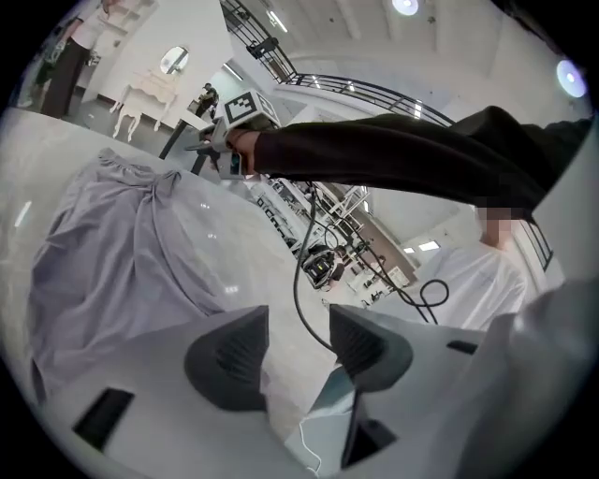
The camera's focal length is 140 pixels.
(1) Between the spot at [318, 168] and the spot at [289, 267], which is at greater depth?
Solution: The spot at [289, 267]
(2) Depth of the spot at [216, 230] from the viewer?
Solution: 31.9 centimetres
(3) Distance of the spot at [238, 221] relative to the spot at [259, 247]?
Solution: 11.0 centimetres
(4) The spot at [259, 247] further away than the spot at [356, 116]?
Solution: No
